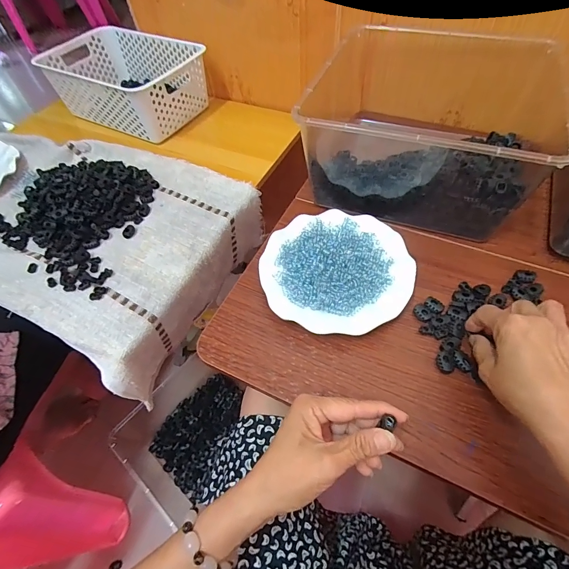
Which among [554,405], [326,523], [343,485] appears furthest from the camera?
[343,485]

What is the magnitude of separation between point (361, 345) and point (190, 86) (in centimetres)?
61.5

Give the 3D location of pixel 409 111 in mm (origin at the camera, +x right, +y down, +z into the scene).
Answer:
(235, -323, 625)

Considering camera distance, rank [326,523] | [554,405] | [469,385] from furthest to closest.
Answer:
[326,523] > [469,385] > [554,405]

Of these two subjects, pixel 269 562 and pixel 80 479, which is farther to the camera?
pixel 80 479

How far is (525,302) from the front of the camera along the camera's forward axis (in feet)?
1.056

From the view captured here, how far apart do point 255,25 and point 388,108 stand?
28.9 cm

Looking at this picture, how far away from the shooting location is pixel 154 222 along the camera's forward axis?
0.544 meters

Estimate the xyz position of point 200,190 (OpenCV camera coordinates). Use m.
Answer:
(-0.146, -0.163, 0.579)

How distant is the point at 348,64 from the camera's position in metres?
0.601

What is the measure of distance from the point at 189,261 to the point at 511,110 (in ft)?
1.861

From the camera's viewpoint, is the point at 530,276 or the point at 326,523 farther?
the point at 326,523

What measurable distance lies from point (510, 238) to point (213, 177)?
1.559ft

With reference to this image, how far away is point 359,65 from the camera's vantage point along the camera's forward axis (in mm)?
596

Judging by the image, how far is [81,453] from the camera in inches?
30.84

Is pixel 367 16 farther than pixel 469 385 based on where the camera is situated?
Yes

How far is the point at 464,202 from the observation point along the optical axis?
16.01 inches

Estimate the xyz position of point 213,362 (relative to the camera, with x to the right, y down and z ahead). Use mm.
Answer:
(-79, 87, 372)

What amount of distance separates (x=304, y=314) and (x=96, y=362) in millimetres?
275

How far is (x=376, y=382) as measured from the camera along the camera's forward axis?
0.359 metres

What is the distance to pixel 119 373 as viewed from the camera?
418 millimetres

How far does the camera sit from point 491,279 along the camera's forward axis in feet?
1.346

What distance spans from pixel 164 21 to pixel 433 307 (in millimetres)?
753
